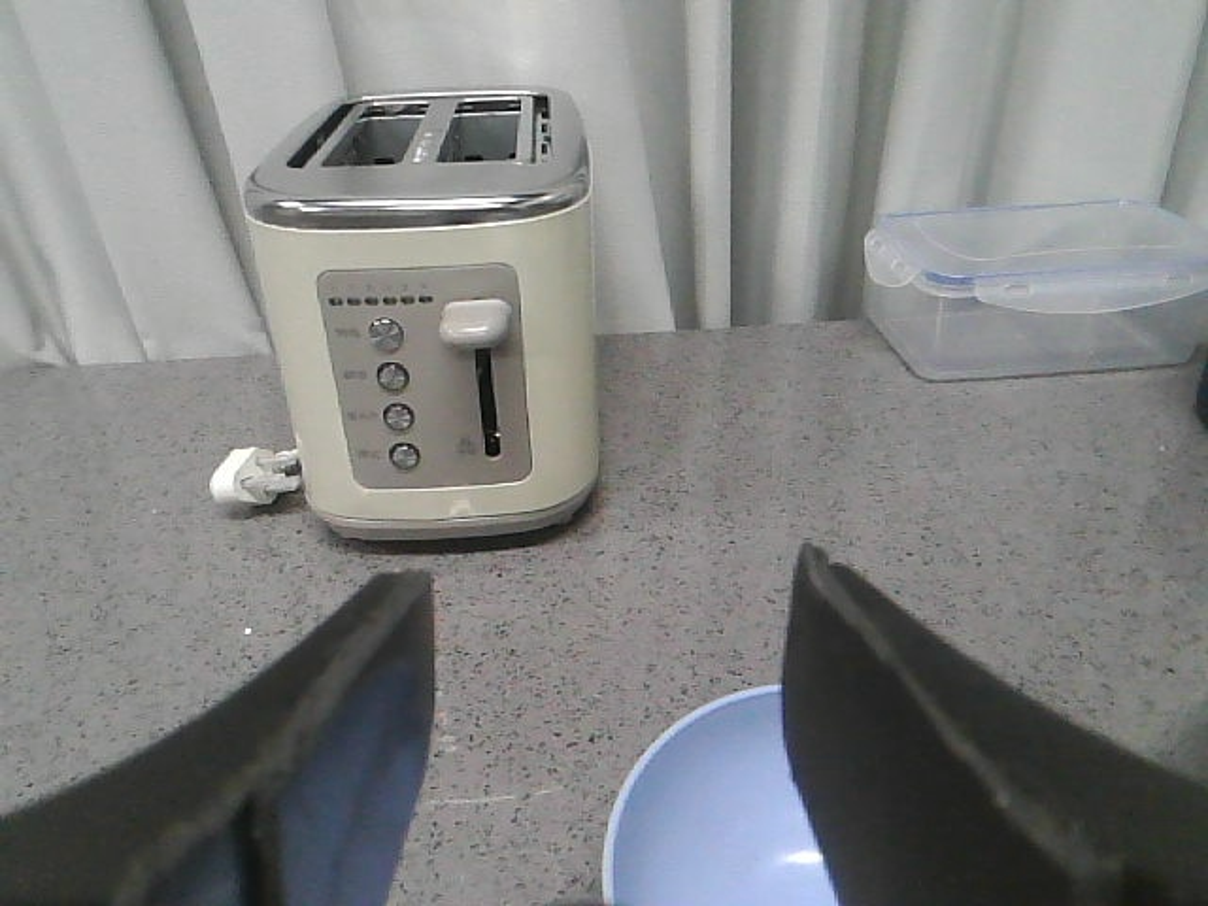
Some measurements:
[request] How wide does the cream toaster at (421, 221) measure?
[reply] The cream toaster at (421, 221): about 14.2 cm.
